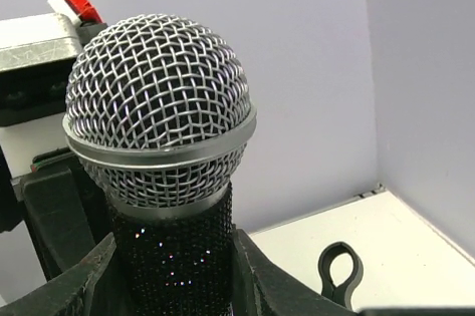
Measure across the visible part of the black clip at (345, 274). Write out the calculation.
Real size ≈ 4.8 cm
Edges: (318, 266), (361, 280)
Size in pixels = √((361 - 318)² + (280 - 266)²) = 45 px
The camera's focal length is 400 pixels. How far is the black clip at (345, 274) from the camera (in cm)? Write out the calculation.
Distance from the camera = focal length × real size / size in pixels = 400 × 4.8 / 45 = 42.7 cm
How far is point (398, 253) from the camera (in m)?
0.742
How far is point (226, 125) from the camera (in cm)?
10.1
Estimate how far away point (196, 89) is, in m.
0.096
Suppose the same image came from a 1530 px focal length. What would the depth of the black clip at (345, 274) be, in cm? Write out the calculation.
Distance from the camera = focal length × real size / size in pixels = 1530 × 4.8 / 45 = 163.2 cm
